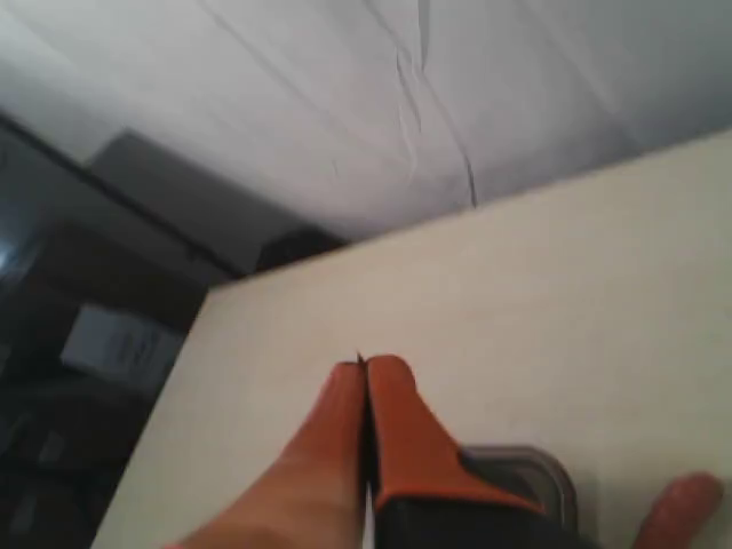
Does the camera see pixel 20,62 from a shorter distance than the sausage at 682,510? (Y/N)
N
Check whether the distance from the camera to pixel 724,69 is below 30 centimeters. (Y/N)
N
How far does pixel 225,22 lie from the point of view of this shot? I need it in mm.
I'd estimate 681 millimeters.
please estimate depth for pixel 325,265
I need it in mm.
It's roughly 888 millimeters from the lens.
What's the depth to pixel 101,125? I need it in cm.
Roughly 99.2 centimeters.
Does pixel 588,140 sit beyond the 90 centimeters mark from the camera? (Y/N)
N
